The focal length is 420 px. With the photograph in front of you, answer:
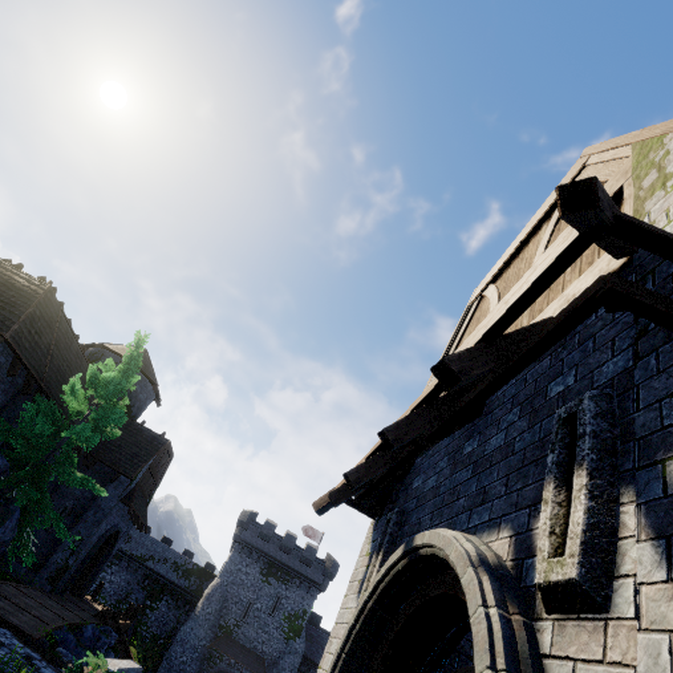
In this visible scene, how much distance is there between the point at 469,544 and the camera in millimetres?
3233

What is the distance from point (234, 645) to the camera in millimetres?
39845

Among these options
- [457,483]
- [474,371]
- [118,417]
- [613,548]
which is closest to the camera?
[613,548]

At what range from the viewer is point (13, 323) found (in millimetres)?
13318

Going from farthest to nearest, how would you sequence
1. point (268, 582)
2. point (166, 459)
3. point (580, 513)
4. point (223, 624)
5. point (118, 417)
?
point (268, 582), point (223, 624), point (166, 459), point (118, 417), point (580, 513)

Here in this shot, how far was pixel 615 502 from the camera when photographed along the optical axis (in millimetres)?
2396

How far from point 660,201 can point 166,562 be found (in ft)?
172

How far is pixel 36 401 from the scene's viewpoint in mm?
14253

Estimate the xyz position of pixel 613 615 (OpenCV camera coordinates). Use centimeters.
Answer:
(126, 128, 208)

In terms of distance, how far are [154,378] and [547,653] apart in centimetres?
2885

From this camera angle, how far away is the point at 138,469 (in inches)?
897

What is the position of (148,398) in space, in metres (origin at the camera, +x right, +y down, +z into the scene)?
(-12.84, 4.23, 27.80)

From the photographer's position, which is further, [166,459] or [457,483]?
[166,459]

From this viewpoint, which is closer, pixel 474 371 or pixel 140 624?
pixel 474 371

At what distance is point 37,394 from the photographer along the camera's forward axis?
14.2m

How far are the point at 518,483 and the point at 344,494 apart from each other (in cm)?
286

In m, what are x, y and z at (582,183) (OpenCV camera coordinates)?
(1.04, -0.65, 1.90)

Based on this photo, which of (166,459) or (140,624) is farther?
(140,624)

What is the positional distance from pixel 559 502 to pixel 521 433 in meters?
1.16

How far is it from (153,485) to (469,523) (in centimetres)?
2766

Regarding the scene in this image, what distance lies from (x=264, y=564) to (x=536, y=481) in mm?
48083

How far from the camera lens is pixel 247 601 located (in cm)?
4232

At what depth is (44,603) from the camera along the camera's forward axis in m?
16.1
